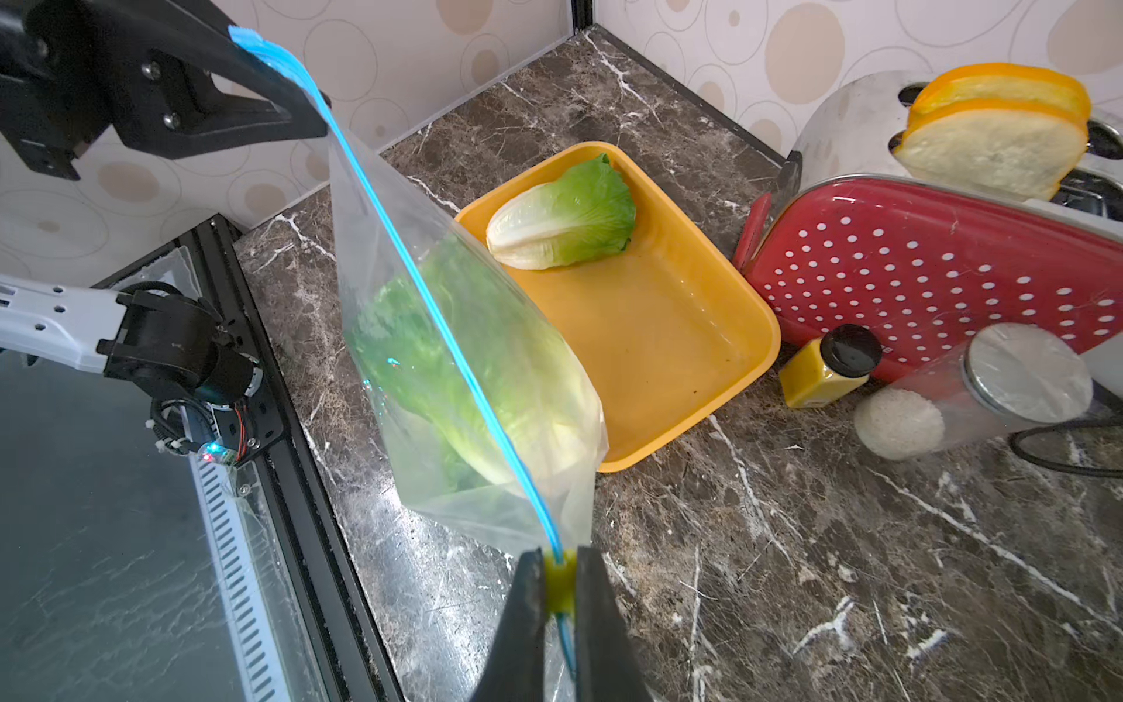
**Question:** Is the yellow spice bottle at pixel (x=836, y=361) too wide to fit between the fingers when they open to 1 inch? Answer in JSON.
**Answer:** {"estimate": true}

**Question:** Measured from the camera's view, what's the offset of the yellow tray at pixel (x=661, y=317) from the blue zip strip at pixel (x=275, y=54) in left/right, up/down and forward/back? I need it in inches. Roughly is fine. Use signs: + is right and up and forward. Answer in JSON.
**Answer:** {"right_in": 10, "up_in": -4, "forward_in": 12}

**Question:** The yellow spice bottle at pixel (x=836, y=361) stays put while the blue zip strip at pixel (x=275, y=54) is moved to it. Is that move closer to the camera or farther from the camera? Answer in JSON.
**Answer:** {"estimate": "farther"}

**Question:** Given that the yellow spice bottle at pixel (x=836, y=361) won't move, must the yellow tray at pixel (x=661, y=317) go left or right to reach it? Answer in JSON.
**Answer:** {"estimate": "right"}

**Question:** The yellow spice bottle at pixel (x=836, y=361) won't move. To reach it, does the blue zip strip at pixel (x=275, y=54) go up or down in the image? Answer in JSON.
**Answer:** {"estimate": "down"}

